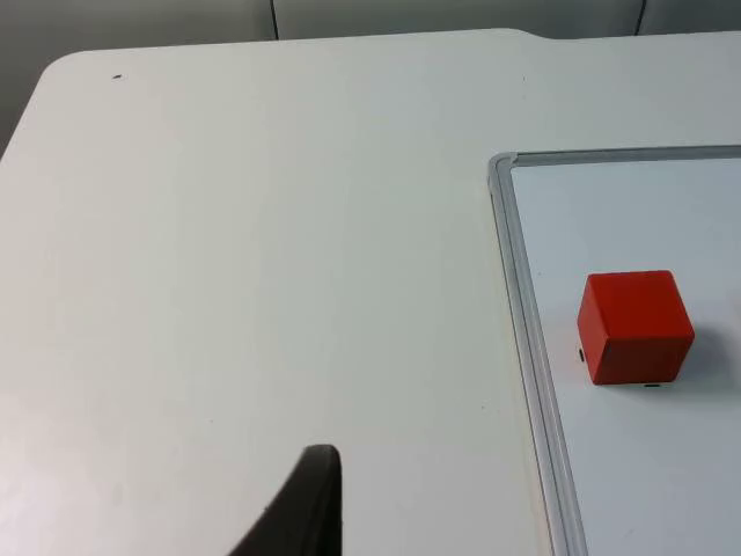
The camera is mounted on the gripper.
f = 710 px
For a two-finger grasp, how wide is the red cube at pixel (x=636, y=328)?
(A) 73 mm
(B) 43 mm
A
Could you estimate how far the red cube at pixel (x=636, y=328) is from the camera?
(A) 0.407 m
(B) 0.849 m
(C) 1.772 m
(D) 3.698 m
A
